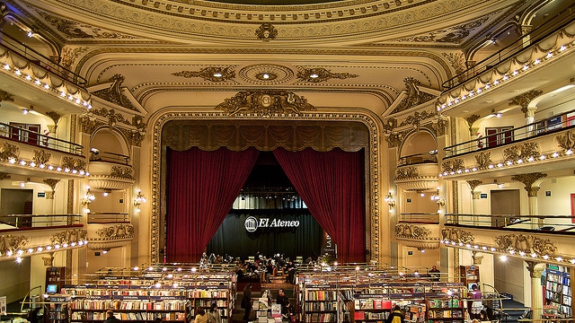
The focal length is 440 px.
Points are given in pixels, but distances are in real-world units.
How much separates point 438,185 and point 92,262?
12487mm

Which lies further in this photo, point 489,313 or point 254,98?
point 254,98

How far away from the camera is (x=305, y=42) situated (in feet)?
39.5

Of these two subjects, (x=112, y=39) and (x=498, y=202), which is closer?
(x=112, y=39)

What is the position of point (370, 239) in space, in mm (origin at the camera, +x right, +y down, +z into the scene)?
(3308, 3093, 17406)

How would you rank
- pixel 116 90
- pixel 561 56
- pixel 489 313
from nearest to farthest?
pixel 561 56
pixel 489 313
pixel 116 90

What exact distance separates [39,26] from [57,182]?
4.31 m

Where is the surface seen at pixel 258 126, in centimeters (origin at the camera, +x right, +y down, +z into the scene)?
(-116, -141, 1738)

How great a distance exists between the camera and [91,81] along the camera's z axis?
1360 cm

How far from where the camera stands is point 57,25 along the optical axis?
10852mm

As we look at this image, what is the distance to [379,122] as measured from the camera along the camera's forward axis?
57.3 feet

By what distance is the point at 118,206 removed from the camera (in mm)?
15969

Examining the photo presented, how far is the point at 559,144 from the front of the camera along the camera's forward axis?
8.16 m

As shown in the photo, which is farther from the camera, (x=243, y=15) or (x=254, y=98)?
(x=254, y=98)

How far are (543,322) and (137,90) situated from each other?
1425 centimetres

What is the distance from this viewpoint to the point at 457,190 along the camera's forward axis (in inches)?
510

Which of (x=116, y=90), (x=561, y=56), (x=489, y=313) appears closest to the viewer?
(x=561, y=56)

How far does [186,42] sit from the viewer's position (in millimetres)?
11844

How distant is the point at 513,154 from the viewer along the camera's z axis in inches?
380

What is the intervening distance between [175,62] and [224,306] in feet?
24.0

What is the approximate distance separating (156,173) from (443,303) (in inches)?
448

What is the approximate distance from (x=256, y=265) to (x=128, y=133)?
291 inches

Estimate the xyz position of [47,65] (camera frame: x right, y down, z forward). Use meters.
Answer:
(-6.31, -2.51, 11.48)
